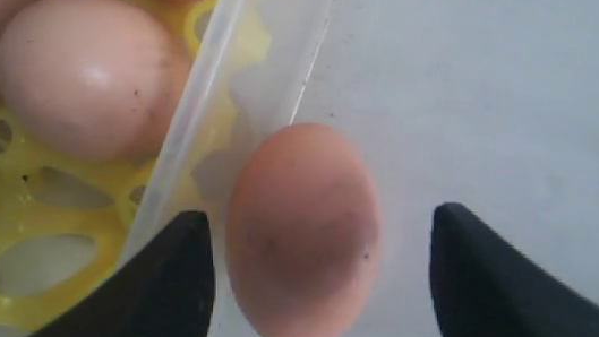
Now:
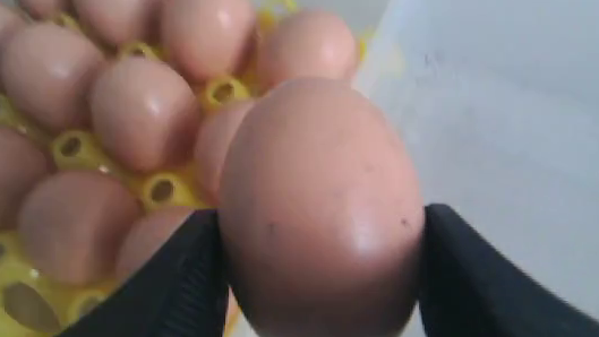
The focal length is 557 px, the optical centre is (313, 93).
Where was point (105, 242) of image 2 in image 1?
out of view
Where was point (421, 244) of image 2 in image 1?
on the gripper
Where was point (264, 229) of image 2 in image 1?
moved
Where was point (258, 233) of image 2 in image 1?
moved
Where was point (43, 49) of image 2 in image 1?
out of view
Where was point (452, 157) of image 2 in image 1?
out of view
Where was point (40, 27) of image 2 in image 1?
out of view
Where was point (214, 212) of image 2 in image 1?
on the gripper
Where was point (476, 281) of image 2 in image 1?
on the gripper
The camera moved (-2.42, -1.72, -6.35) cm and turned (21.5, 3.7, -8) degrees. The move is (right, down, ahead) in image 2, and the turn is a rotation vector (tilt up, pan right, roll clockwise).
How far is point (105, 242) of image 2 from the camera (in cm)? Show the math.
Same point in image 1: out of view, so can't triangulate
Depth by eye ≈ 19.5 cm
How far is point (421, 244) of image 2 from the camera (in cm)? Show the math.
Same point in image 1: it moves with the camera, so can't triangulate
Depth by eye ≈ 10.4 cm
